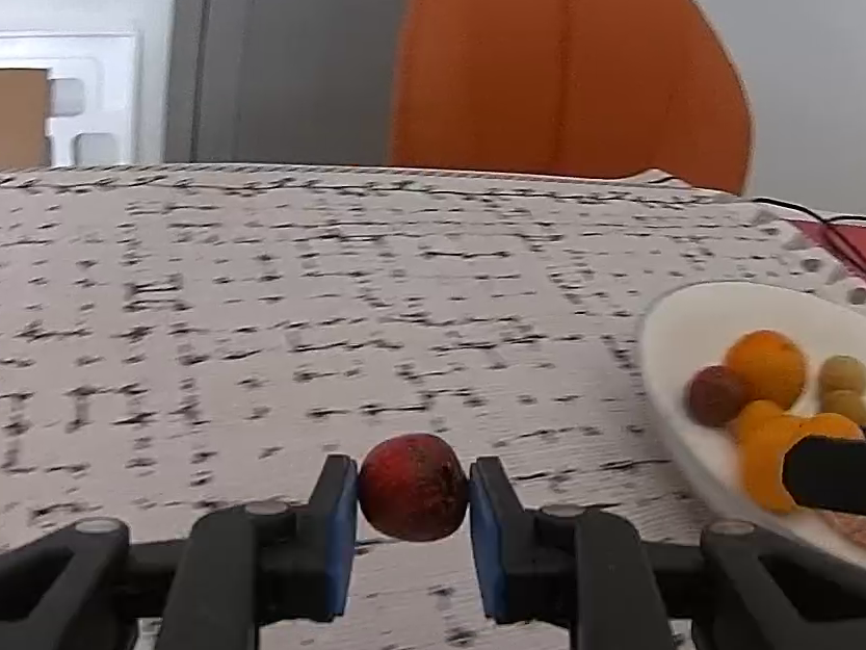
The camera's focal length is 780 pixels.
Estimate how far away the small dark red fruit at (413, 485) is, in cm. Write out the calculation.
Physical size ≈ 2.1 cm
Edge pixels: (413, 433), (413, 542)
Size in the image = 542 - 433 = 109 px
Distance from the camera = focal length · physical size / size in the image = 780 · 2.1 / 109 = 15.0 cm
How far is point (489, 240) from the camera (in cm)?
43.3
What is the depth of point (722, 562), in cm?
8.6
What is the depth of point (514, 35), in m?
0.763
